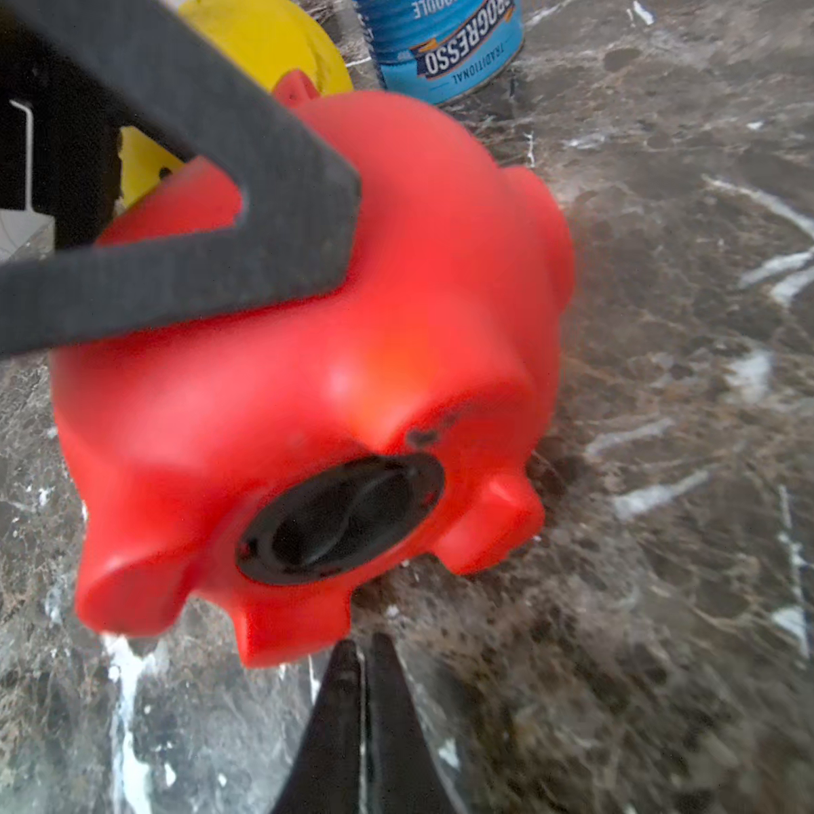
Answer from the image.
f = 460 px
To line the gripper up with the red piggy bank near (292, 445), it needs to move 10 mm left.
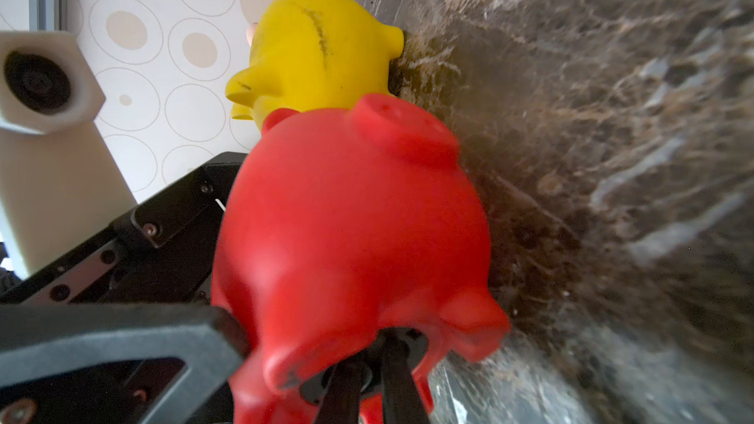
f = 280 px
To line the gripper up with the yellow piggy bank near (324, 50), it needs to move 30 mm left.
